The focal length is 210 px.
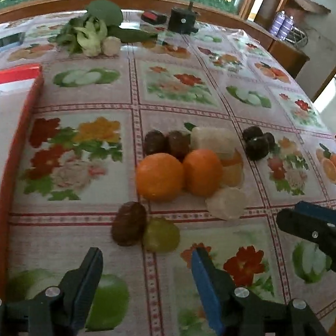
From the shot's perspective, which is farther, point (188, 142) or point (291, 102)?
point (291, 102)

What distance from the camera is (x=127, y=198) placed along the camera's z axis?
0.154 metres

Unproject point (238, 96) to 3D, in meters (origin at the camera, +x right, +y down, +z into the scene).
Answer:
(0.107, -0.109, 0.286)

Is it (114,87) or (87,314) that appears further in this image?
(114,87)

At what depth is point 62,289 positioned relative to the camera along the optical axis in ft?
0.220

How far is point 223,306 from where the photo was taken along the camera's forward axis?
6.6cm

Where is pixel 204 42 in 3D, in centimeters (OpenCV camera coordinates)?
(8.7, -28.7, 40.2)

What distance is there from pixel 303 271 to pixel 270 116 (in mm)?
219

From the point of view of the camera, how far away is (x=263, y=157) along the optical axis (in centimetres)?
21.4

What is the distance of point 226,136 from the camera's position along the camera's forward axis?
184mm

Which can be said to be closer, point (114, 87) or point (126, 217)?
point (126, 217)

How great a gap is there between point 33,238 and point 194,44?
43.0 cm

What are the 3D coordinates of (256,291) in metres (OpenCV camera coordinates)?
(0.076, 0.096, 0.135)

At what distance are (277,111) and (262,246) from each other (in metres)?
0.233

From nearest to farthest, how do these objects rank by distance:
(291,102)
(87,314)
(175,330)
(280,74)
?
(87,314), (175,330), (291,102), (280,74)

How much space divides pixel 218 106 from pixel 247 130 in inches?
2.15

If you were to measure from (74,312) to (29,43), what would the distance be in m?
0.438

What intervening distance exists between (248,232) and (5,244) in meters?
0.191

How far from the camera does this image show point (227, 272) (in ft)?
0.459

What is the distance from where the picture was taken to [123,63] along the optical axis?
0.863 feet

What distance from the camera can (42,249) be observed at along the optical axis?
0.115 metres

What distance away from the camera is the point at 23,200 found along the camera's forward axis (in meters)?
0.130

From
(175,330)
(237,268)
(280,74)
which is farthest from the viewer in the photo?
(280,74)
